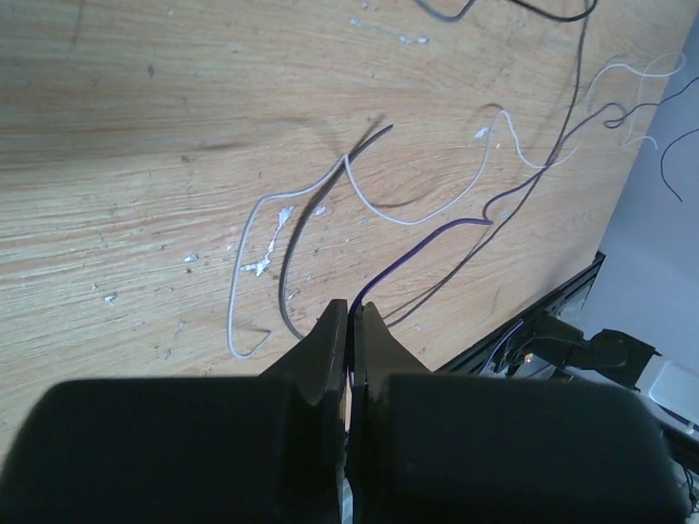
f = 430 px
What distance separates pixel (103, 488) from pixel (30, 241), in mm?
148 millimeters
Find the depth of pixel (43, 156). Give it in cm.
13.6 centimeters
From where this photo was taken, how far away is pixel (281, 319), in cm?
24.9 centimeters
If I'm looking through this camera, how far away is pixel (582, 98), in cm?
43.4 centimeters
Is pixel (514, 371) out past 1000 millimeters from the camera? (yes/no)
no
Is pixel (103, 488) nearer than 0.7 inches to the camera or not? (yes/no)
no
